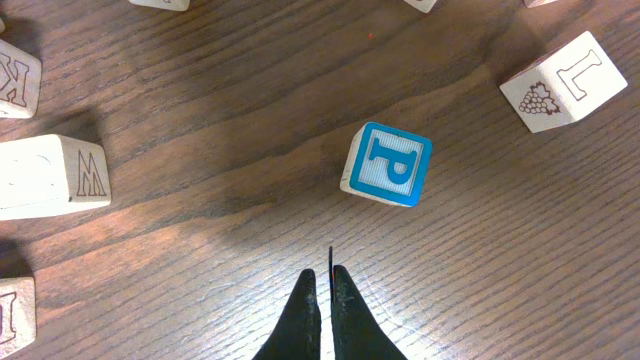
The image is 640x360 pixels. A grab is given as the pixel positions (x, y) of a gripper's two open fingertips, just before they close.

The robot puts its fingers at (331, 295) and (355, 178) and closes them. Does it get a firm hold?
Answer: No

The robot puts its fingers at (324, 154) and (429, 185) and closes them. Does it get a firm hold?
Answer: Yes

